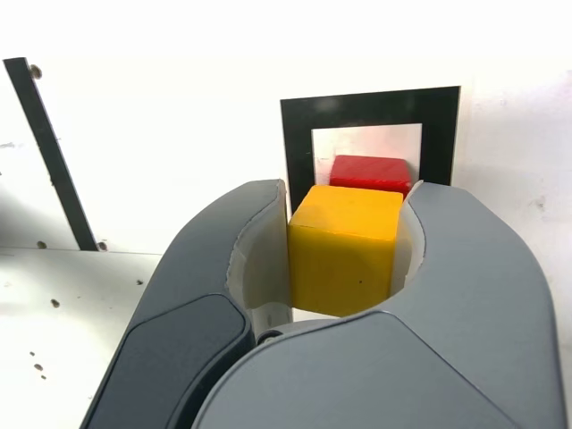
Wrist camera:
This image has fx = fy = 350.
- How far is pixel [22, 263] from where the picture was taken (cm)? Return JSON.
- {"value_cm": 32.0}
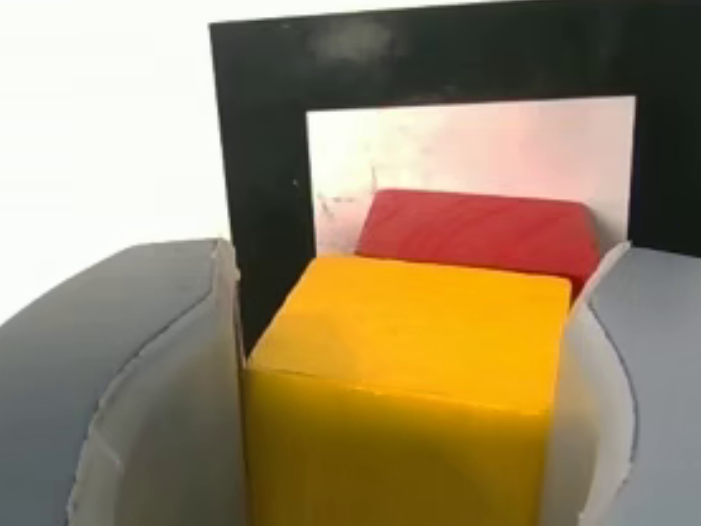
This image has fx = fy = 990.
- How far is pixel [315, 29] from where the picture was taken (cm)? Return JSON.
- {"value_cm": 19.5}
